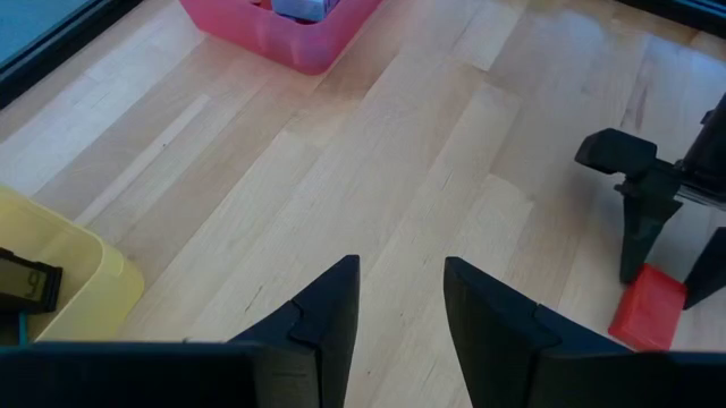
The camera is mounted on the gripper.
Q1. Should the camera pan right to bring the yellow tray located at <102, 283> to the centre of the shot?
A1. no

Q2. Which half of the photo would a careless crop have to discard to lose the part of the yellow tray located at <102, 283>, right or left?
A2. left

